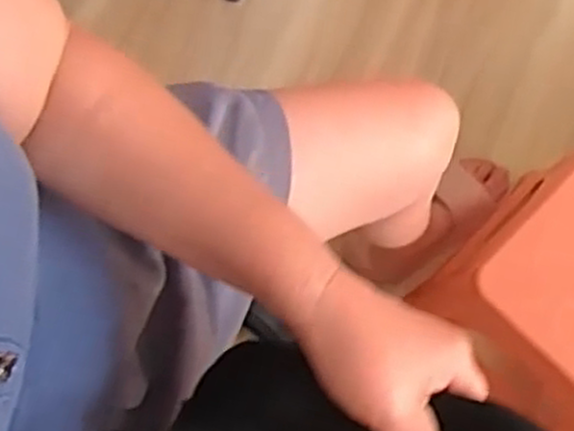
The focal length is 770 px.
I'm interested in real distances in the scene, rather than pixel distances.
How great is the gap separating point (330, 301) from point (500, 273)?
0.438m

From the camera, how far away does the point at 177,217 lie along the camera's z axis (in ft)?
1.191

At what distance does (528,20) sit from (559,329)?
843 mm

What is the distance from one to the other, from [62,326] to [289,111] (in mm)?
255

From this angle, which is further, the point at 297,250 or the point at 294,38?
the point at 294,38

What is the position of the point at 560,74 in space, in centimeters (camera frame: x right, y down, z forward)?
(41.4, -21.4, 115.1)

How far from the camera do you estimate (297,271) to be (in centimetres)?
34.5

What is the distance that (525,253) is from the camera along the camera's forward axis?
753 mm

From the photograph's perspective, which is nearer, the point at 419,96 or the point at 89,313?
the point at 89,313

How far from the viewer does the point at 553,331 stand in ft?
2.416

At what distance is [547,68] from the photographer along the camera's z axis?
114.6 cm

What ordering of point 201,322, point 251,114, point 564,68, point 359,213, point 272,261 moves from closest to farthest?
1. point 272,261
2. point 201,322
3. point 251,114
4. point 359,213
5. point 564,68

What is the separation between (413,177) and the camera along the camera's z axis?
627 mm

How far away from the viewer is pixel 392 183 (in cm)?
61.5

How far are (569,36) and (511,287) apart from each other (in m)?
0.866

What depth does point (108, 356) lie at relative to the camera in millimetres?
421

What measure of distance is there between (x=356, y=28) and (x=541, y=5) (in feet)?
1.479

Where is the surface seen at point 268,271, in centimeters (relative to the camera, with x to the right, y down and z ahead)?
(-0.8, 2.6, 34.8)

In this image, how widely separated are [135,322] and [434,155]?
0.971ft

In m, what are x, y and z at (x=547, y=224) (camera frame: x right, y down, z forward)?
(0.264, 0.009, 0.766)

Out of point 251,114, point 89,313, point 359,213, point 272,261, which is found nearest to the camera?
point 272,261

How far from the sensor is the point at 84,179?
1.213 ft

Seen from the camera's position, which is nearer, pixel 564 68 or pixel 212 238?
pixel 212 238
